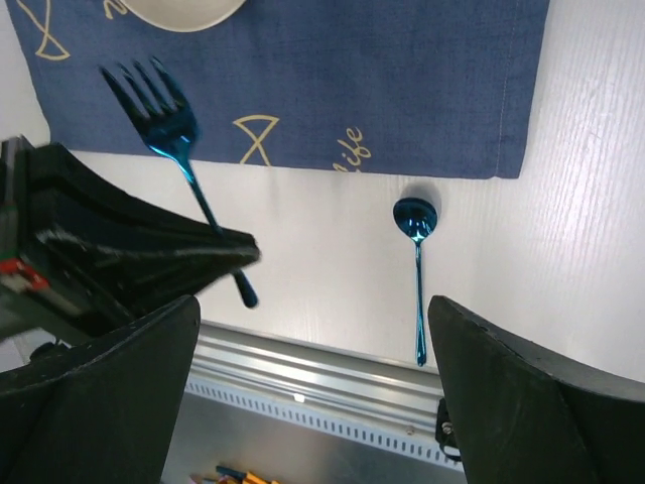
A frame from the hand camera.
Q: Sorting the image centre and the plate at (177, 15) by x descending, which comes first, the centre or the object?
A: the centre
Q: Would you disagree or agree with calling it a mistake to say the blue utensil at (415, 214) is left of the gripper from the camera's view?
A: agree
